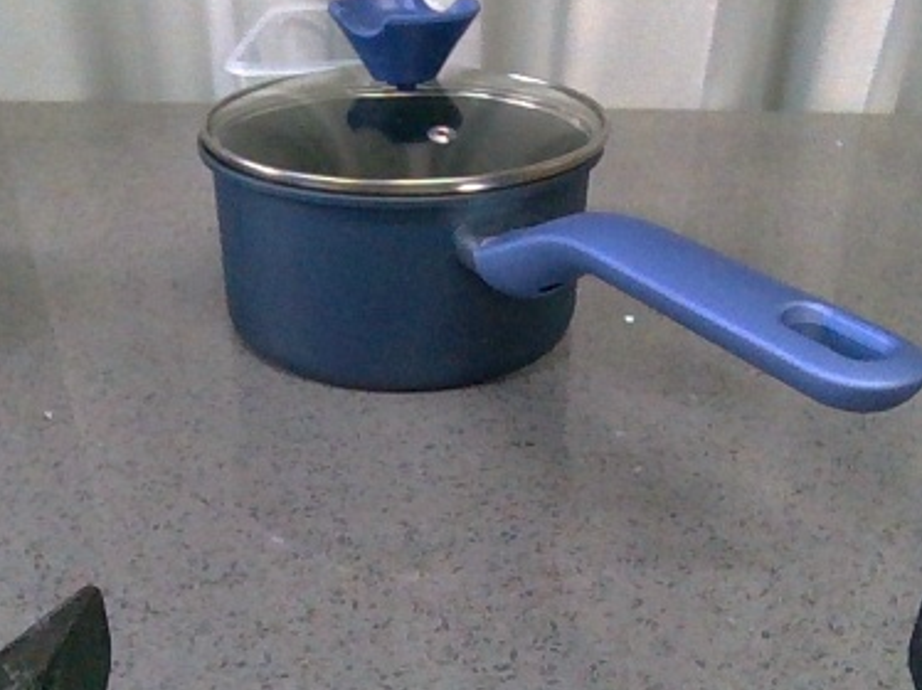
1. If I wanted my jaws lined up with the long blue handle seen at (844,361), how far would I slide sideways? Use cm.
9.1 centimetres right
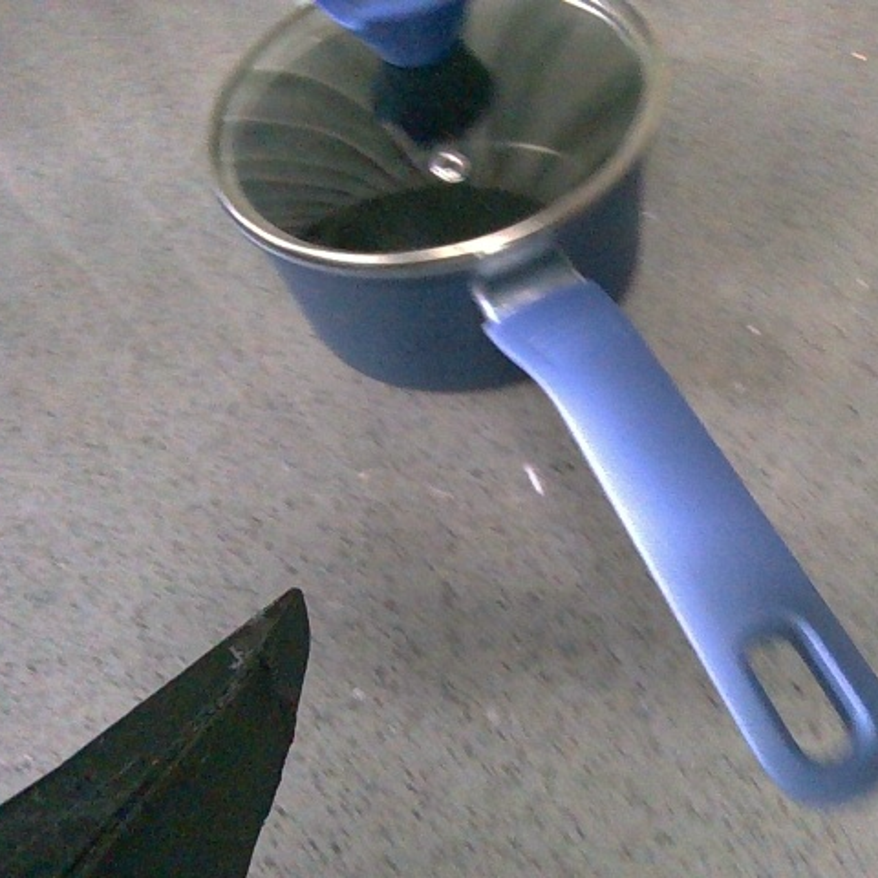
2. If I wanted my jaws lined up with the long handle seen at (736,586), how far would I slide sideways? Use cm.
3.7 centimetres right
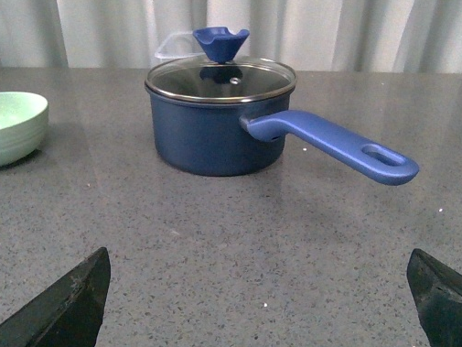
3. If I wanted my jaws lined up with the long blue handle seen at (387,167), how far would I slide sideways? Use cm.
9.2 centimetres right
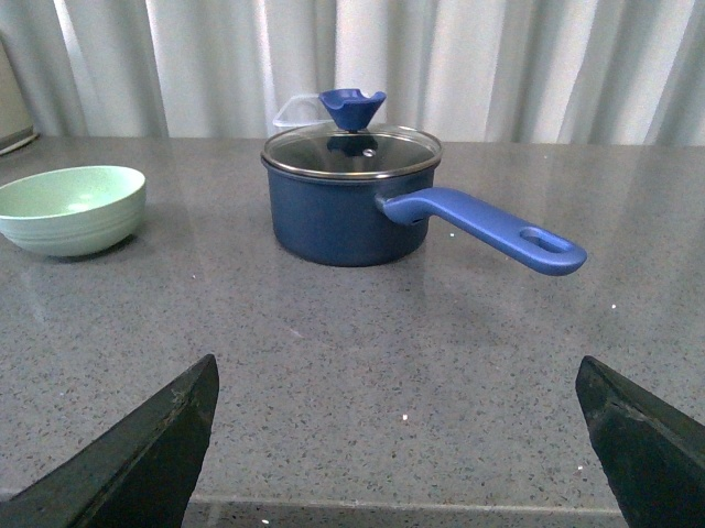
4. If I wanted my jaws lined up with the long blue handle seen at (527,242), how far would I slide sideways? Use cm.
8.6 centimetres right
